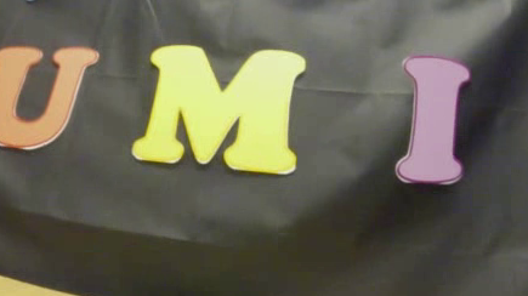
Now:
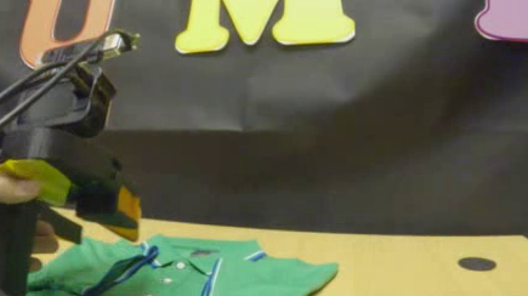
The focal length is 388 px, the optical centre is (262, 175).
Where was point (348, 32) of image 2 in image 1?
[290, 166]
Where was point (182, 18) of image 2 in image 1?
[142, 124]
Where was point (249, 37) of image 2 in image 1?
[202, 156]
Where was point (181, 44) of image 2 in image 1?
[138, 150]
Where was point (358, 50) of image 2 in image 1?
[296, 183]
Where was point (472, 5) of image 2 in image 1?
[397, 151]
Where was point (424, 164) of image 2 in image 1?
[335, 275]
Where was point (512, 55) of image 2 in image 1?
[423, 192]
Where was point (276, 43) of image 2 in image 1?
[225, 166]
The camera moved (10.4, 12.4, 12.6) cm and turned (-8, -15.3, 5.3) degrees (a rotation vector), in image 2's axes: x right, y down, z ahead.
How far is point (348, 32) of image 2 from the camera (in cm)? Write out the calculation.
In image 1: (290, 166)
Lens distortion: too large to triangulate
Depth by eye ≈ 59.2 cm
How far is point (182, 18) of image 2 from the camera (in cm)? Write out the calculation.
In image 1: (142, 124)
Lens distortion: too large to triangulate
Depth by eye ≈ 68.8 cm
